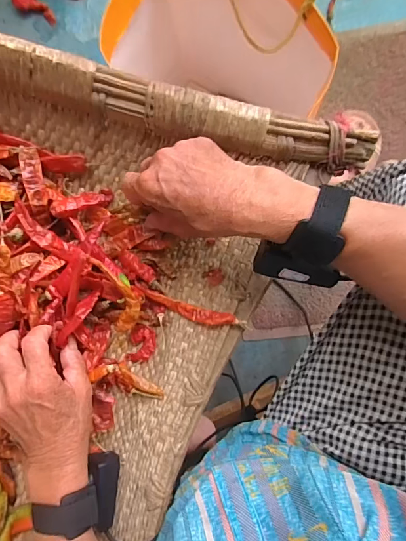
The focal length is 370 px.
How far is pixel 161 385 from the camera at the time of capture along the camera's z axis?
37.6cm

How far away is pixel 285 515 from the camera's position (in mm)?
271

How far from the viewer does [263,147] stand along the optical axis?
0.352 meters

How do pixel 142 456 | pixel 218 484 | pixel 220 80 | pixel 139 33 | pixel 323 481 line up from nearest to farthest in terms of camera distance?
pixel 323 481 < pixel 218 484 < pixel 142 456 < pixel 139 33 < pixel 220 80

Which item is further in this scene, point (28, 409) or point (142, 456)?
point (142, 456)

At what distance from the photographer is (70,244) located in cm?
38.1

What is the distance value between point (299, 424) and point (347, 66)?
0.694m

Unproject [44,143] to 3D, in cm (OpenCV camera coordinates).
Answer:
(-15.8, -12.2, 37.8)

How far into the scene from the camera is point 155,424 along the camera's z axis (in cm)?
36.8

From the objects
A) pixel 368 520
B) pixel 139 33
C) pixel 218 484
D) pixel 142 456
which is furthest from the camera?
pixel 139 33

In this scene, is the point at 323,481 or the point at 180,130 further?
the point at 180,130

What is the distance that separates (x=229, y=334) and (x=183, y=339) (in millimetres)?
47

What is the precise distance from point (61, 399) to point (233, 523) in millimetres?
178

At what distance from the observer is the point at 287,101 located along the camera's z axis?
2.293 ft

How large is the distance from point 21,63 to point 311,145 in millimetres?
256

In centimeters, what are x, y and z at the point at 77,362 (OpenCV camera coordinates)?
(-12.1, 9.0, 34.4)

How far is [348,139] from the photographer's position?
0.352m

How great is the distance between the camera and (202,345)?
1.220ft

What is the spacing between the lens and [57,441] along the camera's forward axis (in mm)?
303

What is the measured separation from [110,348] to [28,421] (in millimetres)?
114

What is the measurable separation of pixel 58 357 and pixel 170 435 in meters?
0.137

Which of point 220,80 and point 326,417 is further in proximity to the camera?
point 220,80

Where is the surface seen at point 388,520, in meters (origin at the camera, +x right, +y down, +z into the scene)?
(0.126, 0.171, 0.239)
